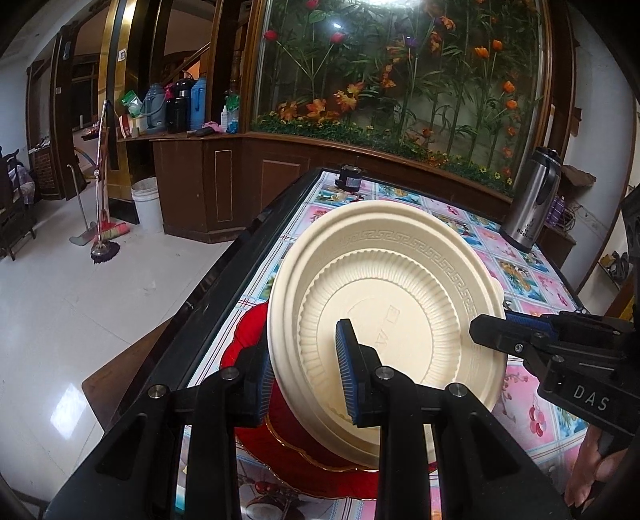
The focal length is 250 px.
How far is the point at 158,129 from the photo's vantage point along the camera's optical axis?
1213mm

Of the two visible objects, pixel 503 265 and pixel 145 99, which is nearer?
pixel 503 265

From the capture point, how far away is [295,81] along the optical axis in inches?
44.24

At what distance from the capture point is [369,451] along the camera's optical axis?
7.8 centimetres

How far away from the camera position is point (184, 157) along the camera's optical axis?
1250 mm

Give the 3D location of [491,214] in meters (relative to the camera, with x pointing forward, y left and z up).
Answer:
(1.200, -1.141, 0.298)

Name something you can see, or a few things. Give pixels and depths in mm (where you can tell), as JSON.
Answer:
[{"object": "cream bowl", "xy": [384, 288], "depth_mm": 161}, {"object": "small dark jar", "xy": [350, 176], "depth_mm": 574}, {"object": "steel thermos", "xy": [532, 200]}, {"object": "red plate", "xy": [288, 452], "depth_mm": 122}]

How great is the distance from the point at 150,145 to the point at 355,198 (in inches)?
69.73

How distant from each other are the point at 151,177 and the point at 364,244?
1.966 metres

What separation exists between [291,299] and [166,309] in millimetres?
1254

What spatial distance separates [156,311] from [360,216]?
127.4 centimetres

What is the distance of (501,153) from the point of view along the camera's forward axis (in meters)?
1.077

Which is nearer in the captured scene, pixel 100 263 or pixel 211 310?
pixel 211 310

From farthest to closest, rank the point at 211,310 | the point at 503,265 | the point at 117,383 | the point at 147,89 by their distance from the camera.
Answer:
the point at 147,89 → the point at 503,265 → the point at 117,383 → the point at 211,310

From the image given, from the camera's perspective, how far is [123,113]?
115.5 cm

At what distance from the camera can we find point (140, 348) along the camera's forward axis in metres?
0.432

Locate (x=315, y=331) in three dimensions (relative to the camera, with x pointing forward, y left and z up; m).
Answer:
(0.137, -0.005, -0.040)

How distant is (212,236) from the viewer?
1.560m
